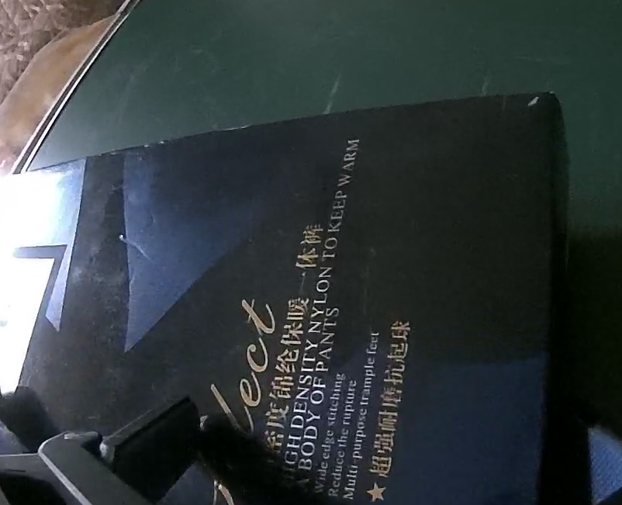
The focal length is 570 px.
Operator: Is it the case that pixel (x=190, y=5) lies farther from the camera than pixel (x=473, y=90)?
Robot: Yes.
Operator: Depth of pixel (x=8, y=102) from the viewer? Report lengths in cm. Just the number.
Robot: 58.8
Operator: Can you see whether pixel (x=288, y=153) or pixel (x=430, y=402) is farther from the camera?
Robot: pixel (x=288, y=153)
